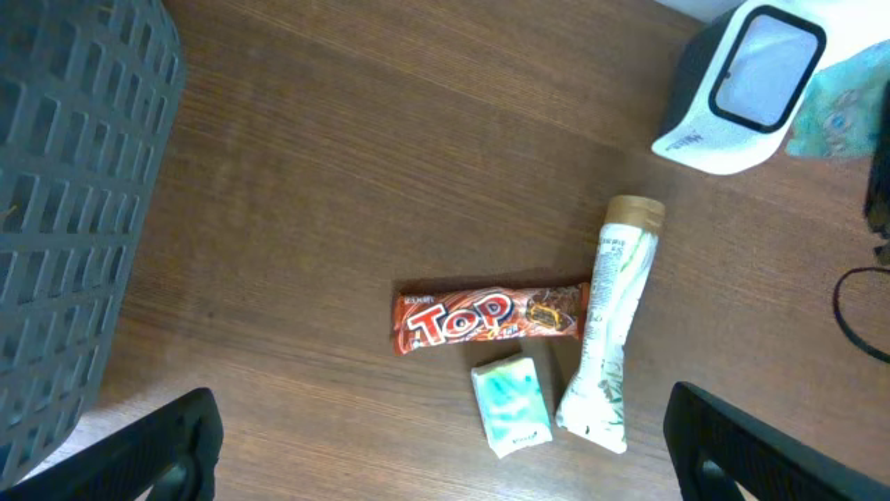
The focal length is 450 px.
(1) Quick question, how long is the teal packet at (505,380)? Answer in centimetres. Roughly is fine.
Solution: 8 centimeters
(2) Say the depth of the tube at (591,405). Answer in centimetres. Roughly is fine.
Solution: 38 centimeters
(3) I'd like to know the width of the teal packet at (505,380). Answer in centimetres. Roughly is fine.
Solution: 5 centimeters
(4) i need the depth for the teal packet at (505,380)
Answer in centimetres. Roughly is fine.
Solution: 39 centimeters
